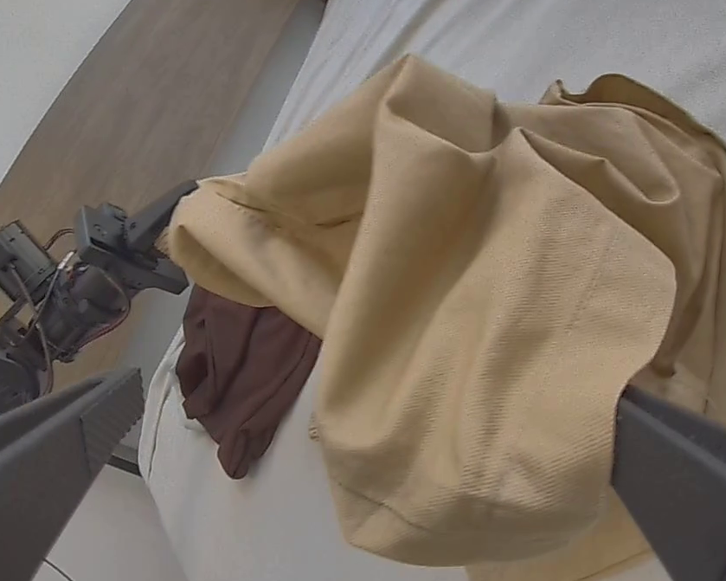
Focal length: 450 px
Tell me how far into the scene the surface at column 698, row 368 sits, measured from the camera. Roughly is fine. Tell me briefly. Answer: 17 centimeters from the camera.
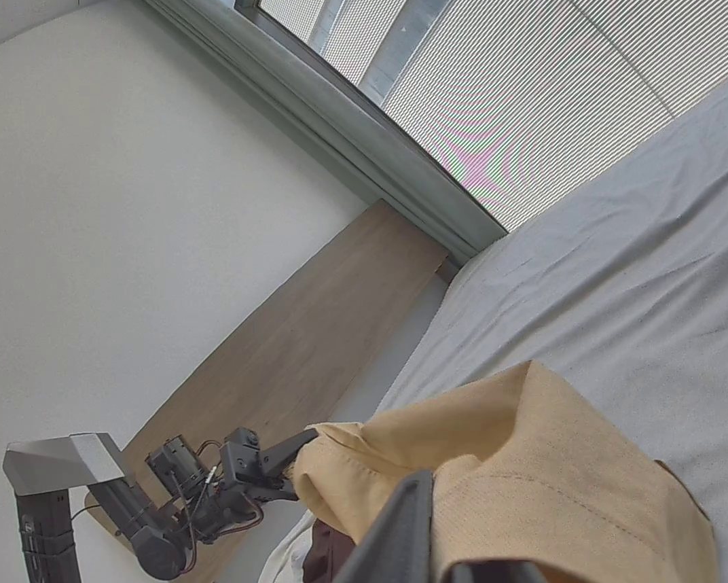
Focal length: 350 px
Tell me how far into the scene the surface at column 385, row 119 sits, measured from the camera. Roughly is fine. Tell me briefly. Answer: 140 centimeters from the camera.
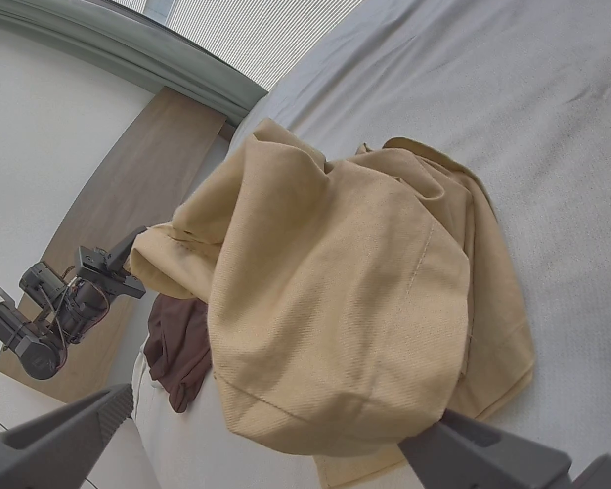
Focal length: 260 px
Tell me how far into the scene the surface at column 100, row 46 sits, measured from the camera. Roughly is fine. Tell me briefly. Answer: 84 centimeters from the camera.
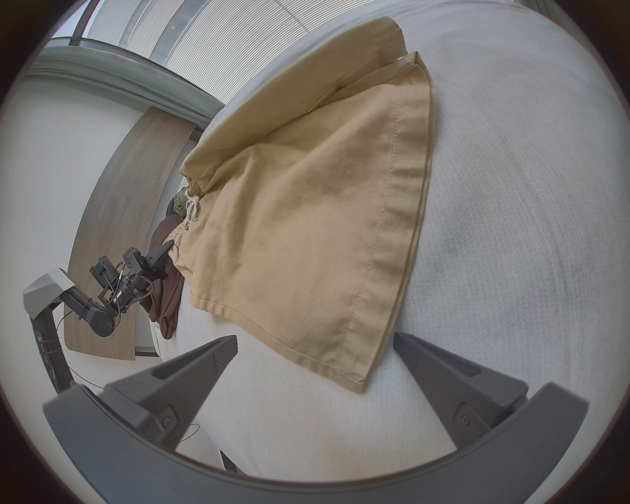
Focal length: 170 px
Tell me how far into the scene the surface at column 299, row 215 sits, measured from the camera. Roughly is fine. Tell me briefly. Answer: 13 centimeters from the camera.
